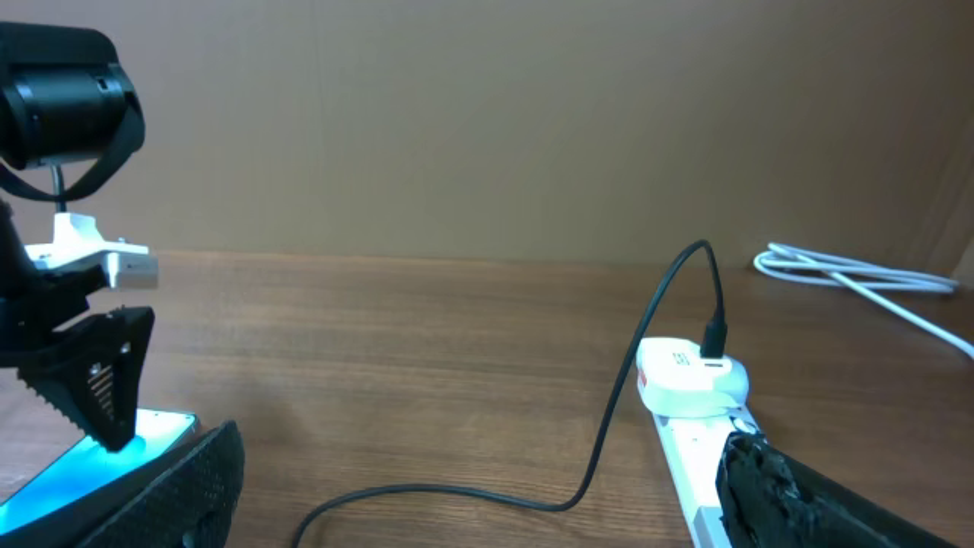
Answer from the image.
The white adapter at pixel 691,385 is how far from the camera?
330 mm or so.
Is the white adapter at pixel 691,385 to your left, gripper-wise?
Nope
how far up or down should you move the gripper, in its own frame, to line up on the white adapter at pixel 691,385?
You'd move 135 mm down.
